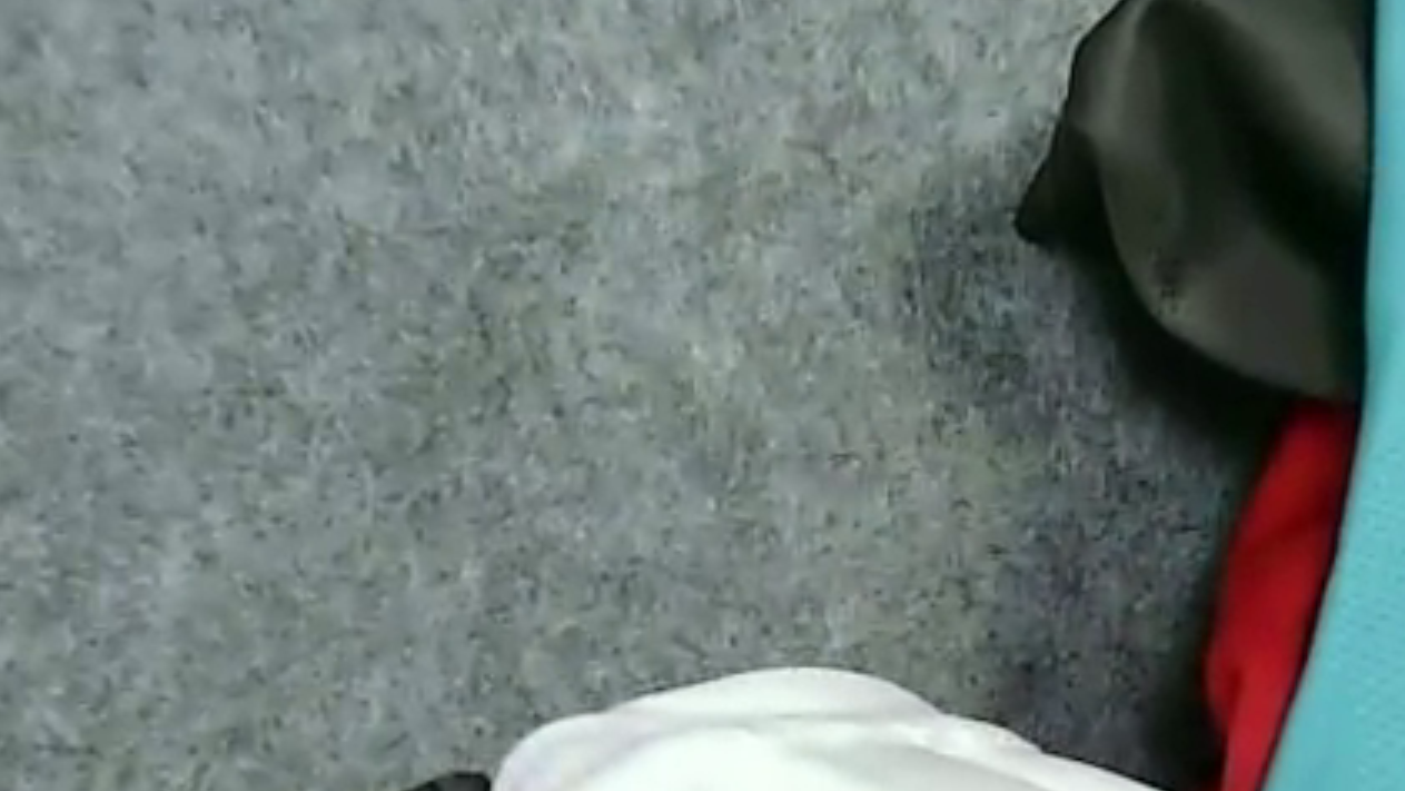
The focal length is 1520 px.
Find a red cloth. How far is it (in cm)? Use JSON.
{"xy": [1273, 599], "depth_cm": 16.4}
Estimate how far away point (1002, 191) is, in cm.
19.1
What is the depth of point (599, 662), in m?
0.178
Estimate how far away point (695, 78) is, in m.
0.183
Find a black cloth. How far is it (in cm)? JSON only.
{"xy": [1216, 145], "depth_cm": 16.8}
